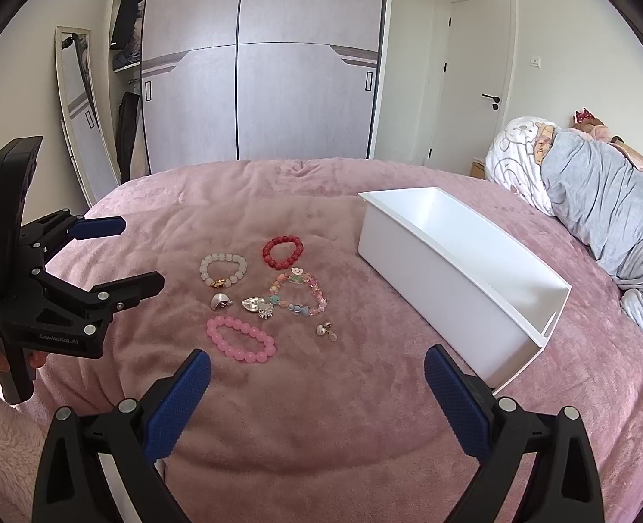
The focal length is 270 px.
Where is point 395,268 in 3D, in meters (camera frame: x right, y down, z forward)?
(0.097, 0.009, 0.337)

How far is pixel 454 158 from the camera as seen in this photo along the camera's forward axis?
6.909ft

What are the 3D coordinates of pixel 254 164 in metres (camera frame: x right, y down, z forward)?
(-0.169, -0.245, 0.624)

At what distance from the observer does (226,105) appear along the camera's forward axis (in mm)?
1396

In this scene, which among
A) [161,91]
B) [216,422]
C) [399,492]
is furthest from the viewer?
[161,91]

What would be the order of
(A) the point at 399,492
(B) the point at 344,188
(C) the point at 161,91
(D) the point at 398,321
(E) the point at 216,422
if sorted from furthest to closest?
(C) the point at 161,91 → (B) the point at 344,188 → (D) the point at 398,321 → (E) the point at 216,422 → (A) the point at 399,492

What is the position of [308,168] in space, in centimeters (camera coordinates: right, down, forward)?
(-3.2, -22.4, 61.0)

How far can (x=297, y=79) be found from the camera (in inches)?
54.48

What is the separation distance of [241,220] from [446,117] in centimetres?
248.1

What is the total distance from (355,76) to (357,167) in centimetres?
128.7

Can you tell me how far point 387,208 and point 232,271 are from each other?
222mm

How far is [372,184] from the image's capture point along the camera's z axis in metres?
0.579

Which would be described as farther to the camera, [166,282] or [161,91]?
[161,91]

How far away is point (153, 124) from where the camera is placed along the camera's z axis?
1.329 meters

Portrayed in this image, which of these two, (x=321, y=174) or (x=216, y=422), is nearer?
(x=216, y=422)

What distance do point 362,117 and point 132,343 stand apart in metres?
1.840

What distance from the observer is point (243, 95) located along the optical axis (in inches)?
54.29

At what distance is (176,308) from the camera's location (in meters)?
0.285

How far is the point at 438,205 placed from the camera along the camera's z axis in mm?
424

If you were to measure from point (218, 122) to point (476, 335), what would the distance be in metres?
1.772

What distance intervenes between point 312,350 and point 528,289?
0.323 meters

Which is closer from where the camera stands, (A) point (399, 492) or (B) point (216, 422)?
(A) point (399, 492)

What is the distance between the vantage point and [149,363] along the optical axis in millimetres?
225
